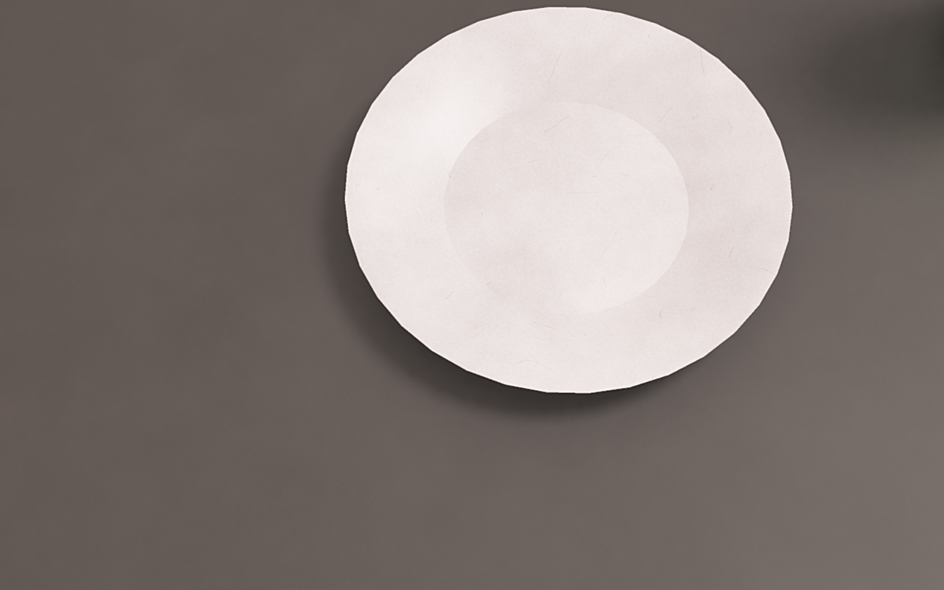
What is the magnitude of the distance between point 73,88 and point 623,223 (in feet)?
0.728

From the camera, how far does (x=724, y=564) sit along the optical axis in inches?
17.31

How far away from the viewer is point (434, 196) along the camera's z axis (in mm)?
496

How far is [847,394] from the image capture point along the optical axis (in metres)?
0.465

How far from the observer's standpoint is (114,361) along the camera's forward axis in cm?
47.5

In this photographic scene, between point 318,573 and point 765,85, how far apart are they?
0.252 meters

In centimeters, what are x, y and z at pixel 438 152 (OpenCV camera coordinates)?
(-1.3, -5.3, 50.3)

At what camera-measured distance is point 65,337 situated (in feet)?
1.574

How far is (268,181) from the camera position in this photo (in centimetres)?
50.7

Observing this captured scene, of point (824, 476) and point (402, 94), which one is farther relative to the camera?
point (402, 94)

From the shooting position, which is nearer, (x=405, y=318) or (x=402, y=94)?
(x=405, y=318)

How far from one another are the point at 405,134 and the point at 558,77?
6.4 centimetres

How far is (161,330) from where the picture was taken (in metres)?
0.480

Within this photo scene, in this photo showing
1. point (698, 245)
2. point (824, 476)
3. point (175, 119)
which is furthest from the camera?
point (175, 119)

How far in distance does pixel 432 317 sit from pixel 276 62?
13.6cm

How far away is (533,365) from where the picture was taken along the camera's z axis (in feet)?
1.496

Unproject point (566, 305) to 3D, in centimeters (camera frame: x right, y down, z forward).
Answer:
(3.3, 0.4, 47.7)
